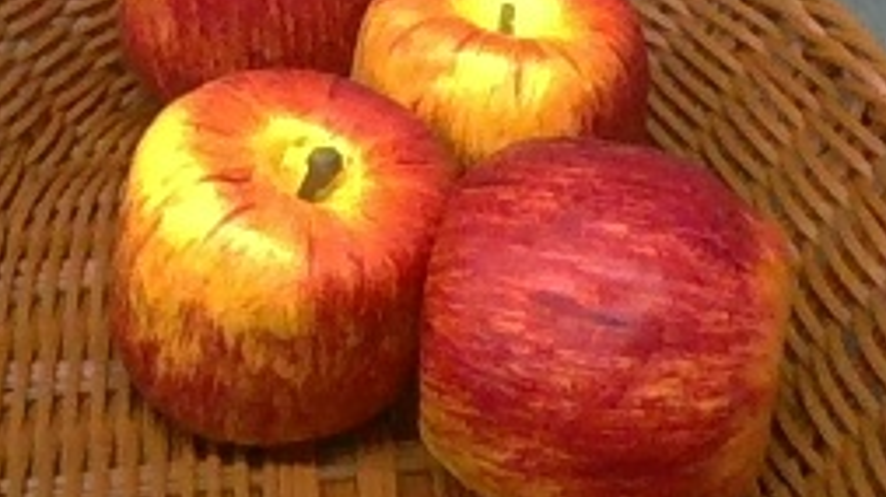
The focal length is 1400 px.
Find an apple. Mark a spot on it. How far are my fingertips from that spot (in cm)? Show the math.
Where the fingertips would meet: pixel (453, 301), depth ~ 10.2 cm
Apple: pixel (611, 292), depth ~ 22.5 cm
Ahead = object depth - fingertip depth = 22.5 - 10.2 = 12.3 cm
Right of the fingertips ~ 3.8 cm
Down from the fingertips ~ 2.1 cm
Distance = sqrt(ahead**2 + right**2 + down**2) = sqrt(12.3**2 + 3.8**2 + 2.1**2) = 13.0 cm
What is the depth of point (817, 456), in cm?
26.6
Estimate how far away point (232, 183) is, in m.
0.254
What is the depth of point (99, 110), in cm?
37.3
